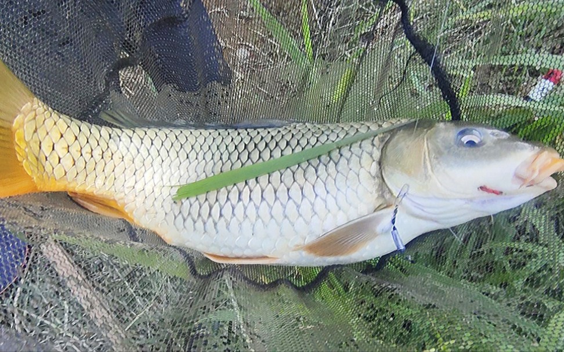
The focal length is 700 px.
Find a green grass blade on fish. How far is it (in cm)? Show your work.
Position in the image: (270, 165)
Edges: (173, 198), (408, 122)
Size in pixels = sqrt((408 - 173)^2 + (198 - 122)^2) = 247 px
Physical size ≈ 18.0 cm
Distance from the camera = focal length * physical size / size in pixels = 700 * 18.0 / 247 = 51.0 cm
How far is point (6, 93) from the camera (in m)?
0.512
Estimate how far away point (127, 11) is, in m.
0.602
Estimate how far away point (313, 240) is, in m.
0.521
